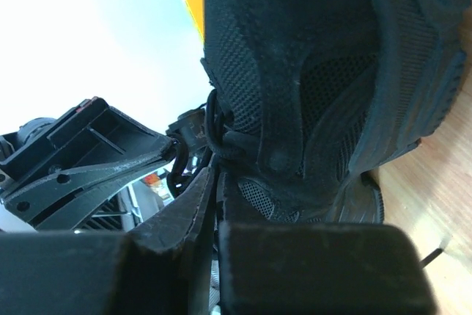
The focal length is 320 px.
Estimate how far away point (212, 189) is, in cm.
11.5
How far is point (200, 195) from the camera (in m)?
0.108
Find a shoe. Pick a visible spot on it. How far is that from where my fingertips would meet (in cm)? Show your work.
Where the fingertips would meet: pixel (217, 175), depth ≈ 14.9 cm
Shoe: pixel (333, 62), depth ≈ 8.5 cm
Ahead = object depth − fingertip depth = 8.5 − 14.9 = -6.4 cm
Right of the fingertips ≈ 3.4 cm
Down from the fingertips ≈ -3.8 cm
Straight-line distance = √(ahead² + right² + down²) = √((-6.4)² + 3.4² + (-3.8)²) = 8.2 cm
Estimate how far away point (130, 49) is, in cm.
78.5
